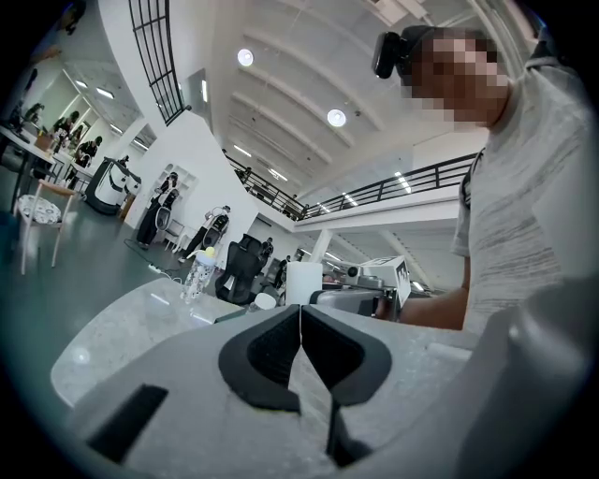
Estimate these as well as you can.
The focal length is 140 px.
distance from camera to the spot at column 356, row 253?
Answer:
4.78 m.
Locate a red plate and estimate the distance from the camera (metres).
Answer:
I'd need a view that shows the red plate, and this one doesn't.
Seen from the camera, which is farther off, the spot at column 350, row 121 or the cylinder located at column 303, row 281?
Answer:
The spot at column 350, row 121.
